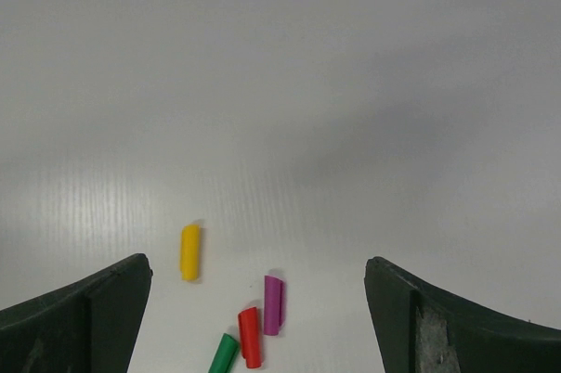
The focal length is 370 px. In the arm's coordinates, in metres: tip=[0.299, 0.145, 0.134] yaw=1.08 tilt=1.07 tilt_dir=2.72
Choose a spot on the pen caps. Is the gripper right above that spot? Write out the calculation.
Pen caps: pixel (249, 337)
Going straight down, the gripper lands at: (286, 273)
Gap right in the image ≈ -0.026 m
Gap up in the image ≈ -0.045 m
Image right, in the arm's axes = (cos(yaw), sin(yaw)) = (cos(1.08), sin(1.08)) = (0.471, 0.882)
Image up, in the arm's axes = (-sin(yaw), cos(yaw)) = (-0.882, 0.471)
Move = gap right × image right + gap up × image up = -0.026 × (0.471, 0.882) + (-0.045) × (-0.882, 0.471) = (0.027, -0.044) m
Goal = tip + move = (0.299, 0.145) + (0.027, -0.044) = (0.326, 0.101) m
Distance to move = √(0.027² + (-0.044)²) = 0.052 m
Lined up (within 0.02 m)? 0.052 ≥ 0.02, so no
